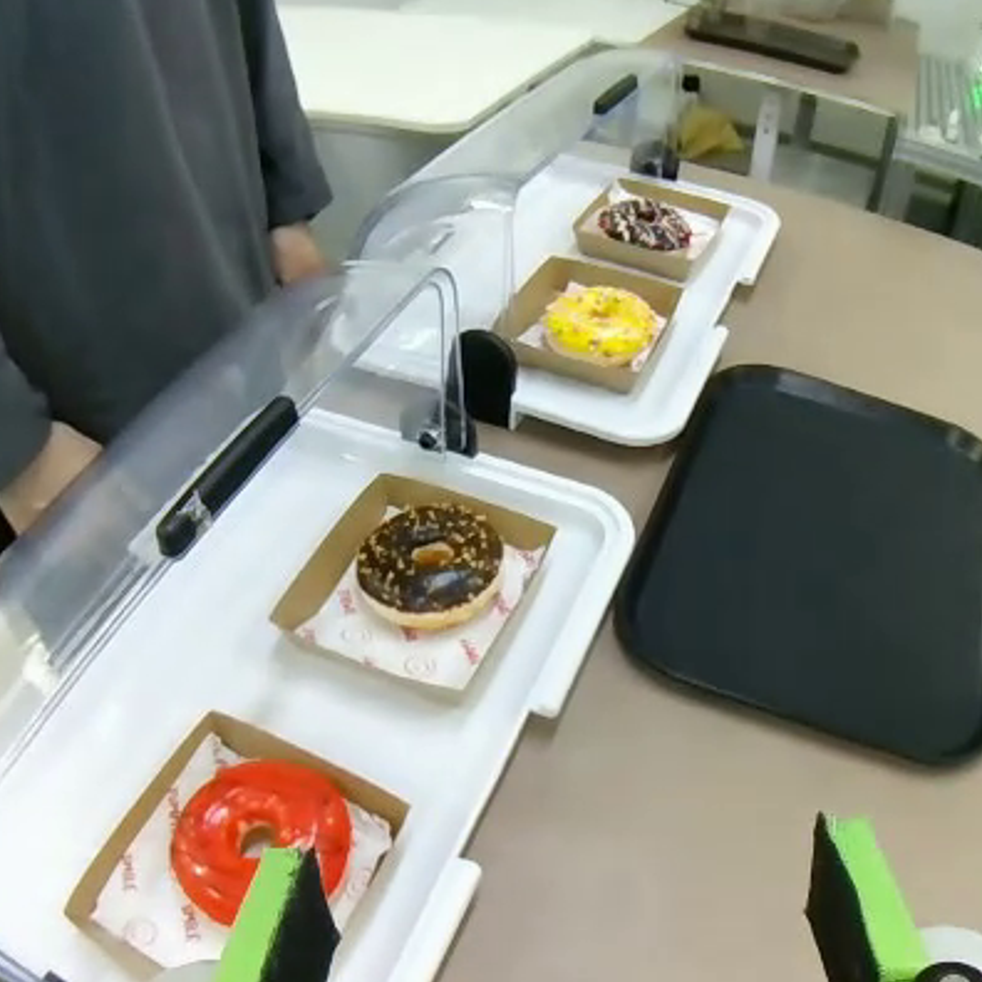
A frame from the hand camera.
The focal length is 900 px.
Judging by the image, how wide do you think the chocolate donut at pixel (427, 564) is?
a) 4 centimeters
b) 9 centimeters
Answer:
b)
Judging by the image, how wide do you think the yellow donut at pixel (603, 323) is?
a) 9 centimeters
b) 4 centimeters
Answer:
a)
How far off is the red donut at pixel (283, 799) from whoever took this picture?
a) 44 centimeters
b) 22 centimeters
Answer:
a)
